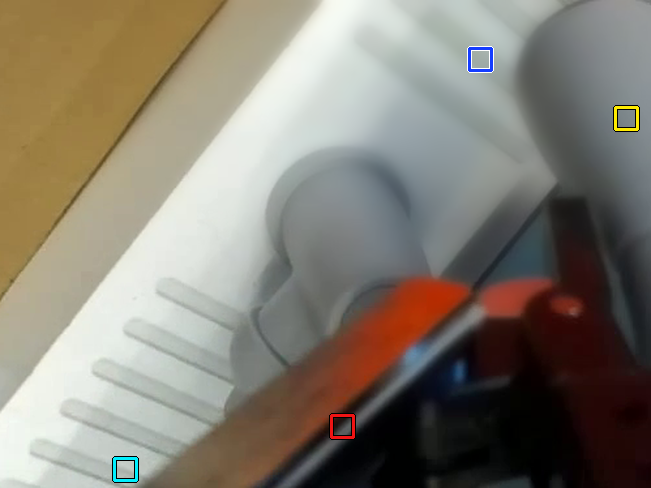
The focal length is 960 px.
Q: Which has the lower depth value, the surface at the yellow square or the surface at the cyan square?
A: the surface at the yellow square
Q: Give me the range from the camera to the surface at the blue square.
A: 33.0 centimeters
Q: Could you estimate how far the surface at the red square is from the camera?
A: 10.4 centimeters
